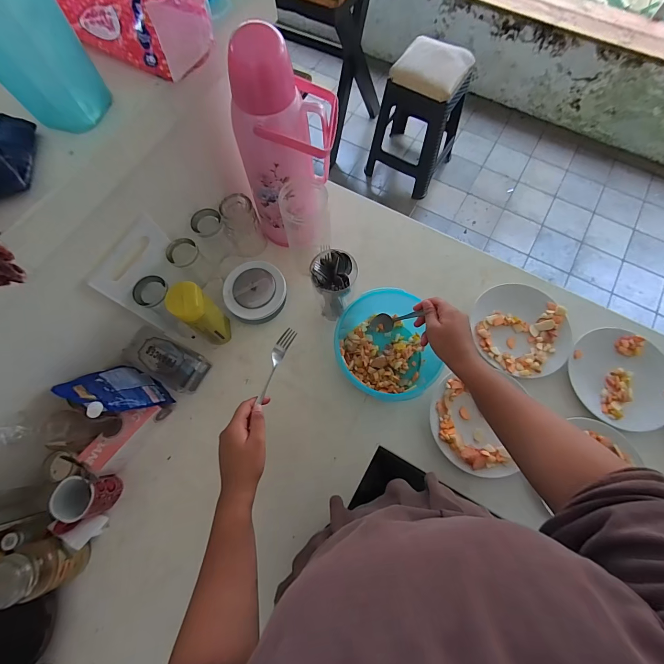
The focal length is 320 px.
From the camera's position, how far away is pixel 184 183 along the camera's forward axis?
0.577 metres

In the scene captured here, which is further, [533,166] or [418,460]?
[533,166]

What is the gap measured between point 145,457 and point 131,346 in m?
0.219

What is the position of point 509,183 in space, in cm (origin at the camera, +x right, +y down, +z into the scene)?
(92.7, -77.7, 169.6)

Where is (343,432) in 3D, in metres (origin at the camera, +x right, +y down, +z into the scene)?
(0.023, 0.199, 0.643)

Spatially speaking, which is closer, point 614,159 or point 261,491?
point 261,491

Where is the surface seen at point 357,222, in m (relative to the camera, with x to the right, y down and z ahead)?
(0.061, -0.260, 0.770)

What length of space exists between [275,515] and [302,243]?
0.532 meters

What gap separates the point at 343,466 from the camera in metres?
0.619

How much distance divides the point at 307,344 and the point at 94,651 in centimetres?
61.8

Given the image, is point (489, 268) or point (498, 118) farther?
point (498, 118)

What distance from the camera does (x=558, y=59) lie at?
1.533 m

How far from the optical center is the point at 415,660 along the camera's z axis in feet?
0.580

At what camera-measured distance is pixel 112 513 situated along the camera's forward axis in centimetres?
59.5

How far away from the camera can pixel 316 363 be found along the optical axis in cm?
67.8

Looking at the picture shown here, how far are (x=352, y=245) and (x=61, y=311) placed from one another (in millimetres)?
568

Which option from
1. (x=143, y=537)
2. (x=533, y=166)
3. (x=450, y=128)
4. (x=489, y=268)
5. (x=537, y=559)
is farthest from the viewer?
(x=533, y=166)

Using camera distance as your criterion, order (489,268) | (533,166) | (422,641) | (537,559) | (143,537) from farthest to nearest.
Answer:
(533,166)
(489,268)
(143,537)
(537,559)
(422,641)

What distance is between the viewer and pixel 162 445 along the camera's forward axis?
2.072ft

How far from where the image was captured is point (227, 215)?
66.0 cm

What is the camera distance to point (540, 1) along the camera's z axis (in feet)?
4.821

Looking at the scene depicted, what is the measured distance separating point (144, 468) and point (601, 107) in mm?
2406

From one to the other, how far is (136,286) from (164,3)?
1.246ft
